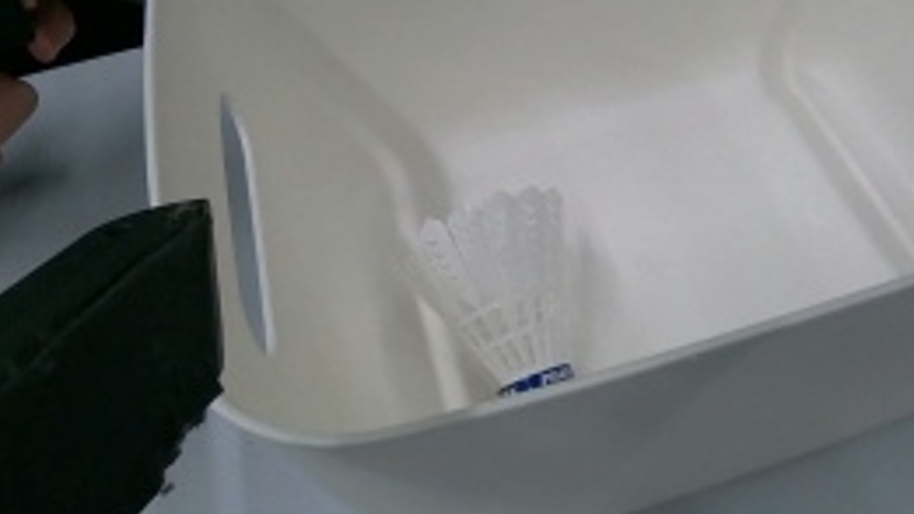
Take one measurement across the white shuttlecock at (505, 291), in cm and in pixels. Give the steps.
Actual size ≈ 5.0 cm
Opposite edges: (429, 302), (564, 284)
Apparent size = √((564 − 429)² + (302 − 284)²) = 136 px
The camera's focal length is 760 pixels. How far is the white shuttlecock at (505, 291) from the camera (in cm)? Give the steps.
Depth = focal length × actual size ÷ apparent size = 760 × 5.0 ÷ 136 = 27.9 cm
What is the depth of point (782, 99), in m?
0.337
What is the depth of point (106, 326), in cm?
6.7
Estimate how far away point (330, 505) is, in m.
0.253
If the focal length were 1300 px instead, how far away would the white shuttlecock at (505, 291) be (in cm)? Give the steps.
Depth = focal length × actual size ÷ apparent size = 1300 × 5.0 ÷ 136 = 47.8 cm
